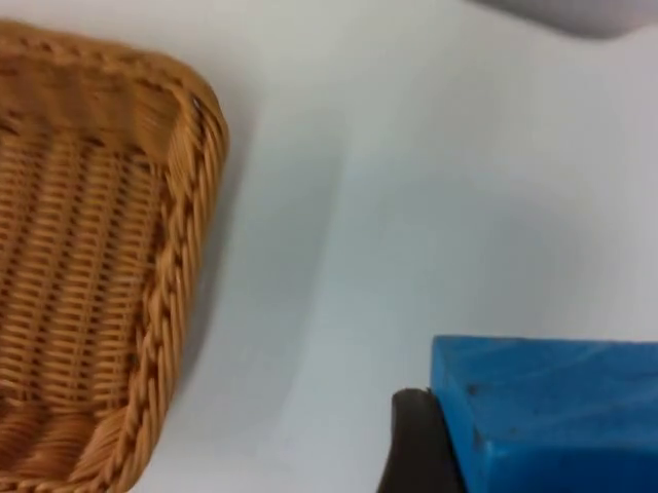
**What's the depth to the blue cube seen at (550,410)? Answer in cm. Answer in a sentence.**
Judging by eye, the blue cube seen at (550,410) is 8.9 centimetres from the camera.

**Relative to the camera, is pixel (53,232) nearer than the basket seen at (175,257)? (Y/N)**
N.

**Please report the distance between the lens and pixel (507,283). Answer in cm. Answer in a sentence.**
In this image, the depth of pixel (507,283) is roughly 32.3 centimetres.

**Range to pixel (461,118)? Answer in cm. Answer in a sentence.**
The camera depth at pixel (461,118) is 33.3 centimetres.

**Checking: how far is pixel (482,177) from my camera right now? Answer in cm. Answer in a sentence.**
The z-distance from the camera to pixel (482,177) is 32.9 centimetres.

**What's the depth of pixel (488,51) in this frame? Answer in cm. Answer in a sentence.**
Pixel (488,51) is at a depth of 33.6 centimetres.

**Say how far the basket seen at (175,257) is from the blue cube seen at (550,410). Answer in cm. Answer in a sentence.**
Going straight from the basket seen at (175,257) to the blue cube seen at (550,410) covers 20.0 centimetres.

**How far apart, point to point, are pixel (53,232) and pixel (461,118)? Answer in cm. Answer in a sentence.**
The distance from pixel (53,232) to pixel (461,118) is 21.8 centimetres.

